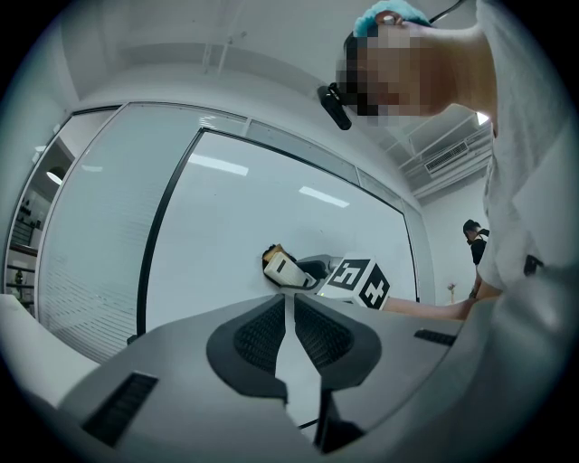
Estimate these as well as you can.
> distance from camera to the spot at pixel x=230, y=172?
0.323 metres
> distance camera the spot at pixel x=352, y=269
0.171 metres
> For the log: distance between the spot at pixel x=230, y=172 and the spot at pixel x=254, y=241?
0.194 metres
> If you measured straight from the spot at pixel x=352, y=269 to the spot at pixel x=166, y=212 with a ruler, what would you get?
0.361 metres
